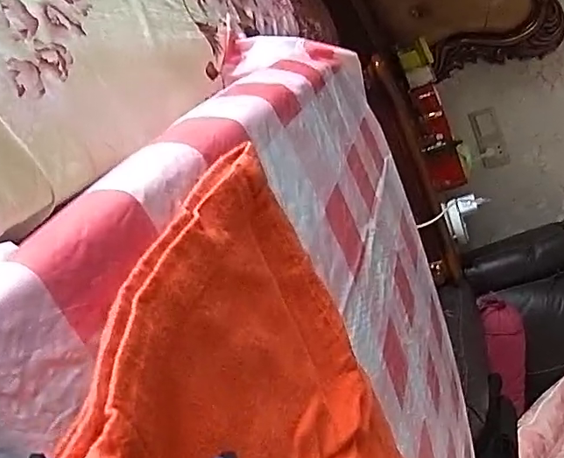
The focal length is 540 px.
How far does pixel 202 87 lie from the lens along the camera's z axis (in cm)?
56.8

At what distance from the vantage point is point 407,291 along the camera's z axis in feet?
1.857

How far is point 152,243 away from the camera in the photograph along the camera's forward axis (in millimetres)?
189

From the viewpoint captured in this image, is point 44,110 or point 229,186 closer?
point 229,186

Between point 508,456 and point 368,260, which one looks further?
point 508,456

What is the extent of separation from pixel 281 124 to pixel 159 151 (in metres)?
0.140

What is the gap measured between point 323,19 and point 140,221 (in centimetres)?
132.4

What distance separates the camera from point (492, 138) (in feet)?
5.314

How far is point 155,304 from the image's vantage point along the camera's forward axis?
16.2 cm

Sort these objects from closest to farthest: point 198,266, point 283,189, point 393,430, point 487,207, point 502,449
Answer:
point 198,266 → point 283,189 → point 393,430 → point 502,449 → point 487,207

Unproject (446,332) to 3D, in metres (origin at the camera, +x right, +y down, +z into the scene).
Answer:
(0.238, 0.135, 0.745)

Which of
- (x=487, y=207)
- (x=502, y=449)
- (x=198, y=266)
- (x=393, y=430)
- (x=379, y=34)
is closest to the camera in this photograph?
(x=198, y=266)

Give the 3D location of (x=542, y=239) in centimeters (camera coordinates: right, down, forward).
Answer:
(77.9, -0.7, 148.9)

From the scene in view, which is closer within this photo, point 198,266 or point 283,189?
point 198,266

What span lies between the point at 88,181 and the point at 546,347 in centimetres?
138.3

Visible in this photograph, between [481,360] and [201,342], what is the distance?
1126mm

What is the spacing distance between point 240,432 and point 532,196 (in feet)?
5.522

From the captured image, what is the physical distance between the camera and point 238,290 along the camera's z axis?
22.0 cm

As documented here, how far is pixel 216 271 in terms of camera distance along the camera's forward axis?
8.17 inches

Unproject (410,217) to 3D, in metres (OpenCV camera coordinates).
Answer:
(0.171, -0.020, 0.714)

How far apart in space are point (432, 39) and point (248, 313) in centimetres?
146.8

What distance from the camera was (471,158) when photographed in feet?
5.444

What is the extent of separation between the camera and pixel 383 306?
450mm
